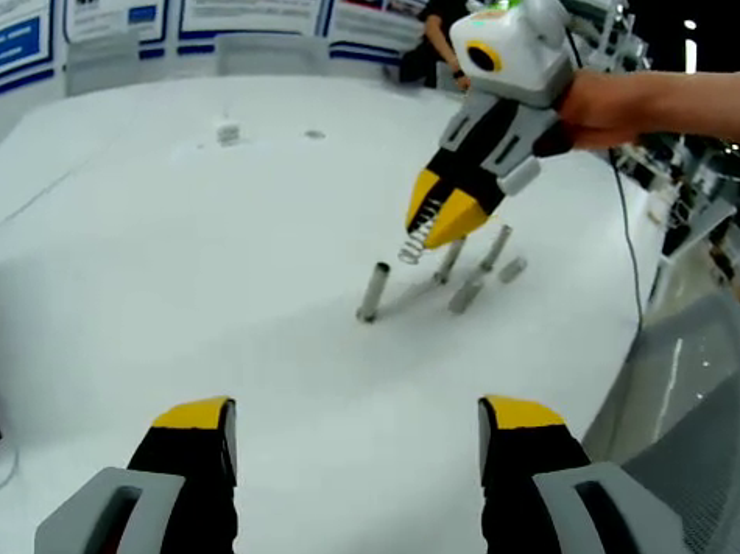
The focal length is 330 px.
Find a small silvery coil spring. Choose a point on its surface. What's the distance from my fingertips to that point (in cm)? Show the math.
Where the fingertips would meet: at (360, 402), depth: about 11.6 cm
Small silvery coil spring: at (413, 248), depth: about 23.8 cm
Ahead = object depth - fingertip depth = 23.8 - 11.6 = 12.2 cm
Right of the fingertips: about 4.2 cm
Down from the fingertips: about -5.8 cm
Straight-line distance = sqrt(ahead^2 + right^2 + down^2) = sqrt(12.2^2 + 4.2^2 + (-5.8)^2) = 14.1 cm
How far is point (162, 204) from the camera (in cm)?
34.1
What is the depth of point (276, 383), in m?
0.214
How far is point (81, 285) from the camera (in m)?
0.227
